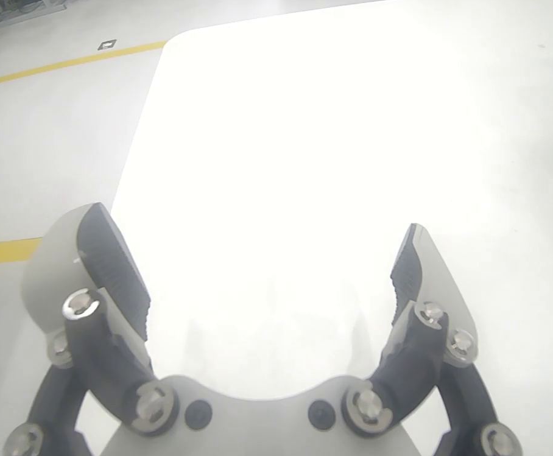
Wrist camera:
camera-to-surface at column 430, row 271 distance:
3.8 inches
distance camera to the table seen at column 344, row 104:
13.1 inches
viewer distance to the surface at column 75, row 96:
69.1 inches
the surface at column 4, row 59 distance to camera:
89.3 inches
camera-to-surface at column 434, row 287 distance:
3.6 inches
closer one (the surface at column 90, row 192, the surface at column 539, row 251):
the surface at column 539, row 251
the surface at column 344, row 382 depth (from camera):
2.6 inches
